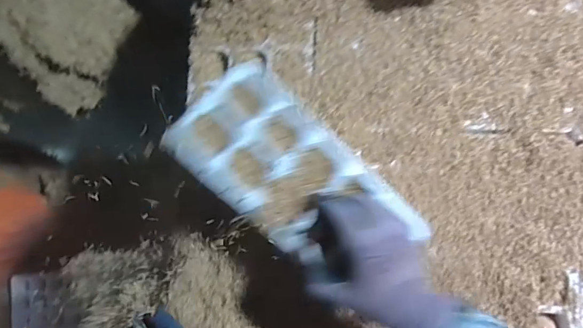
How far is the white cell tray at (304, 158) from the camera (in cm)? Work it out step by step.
Edge pixels: (236, 64), (421, 242)
Physical size ~ 28.1 cm
Apparent size = sqrt((421 - 236)**2 + (242 - 64)**2) = 257 px
Focal length ~ 410 px
Depth = focal length * physical size / apparent size = 410 * 28.1 / 257 = 44.8 cm
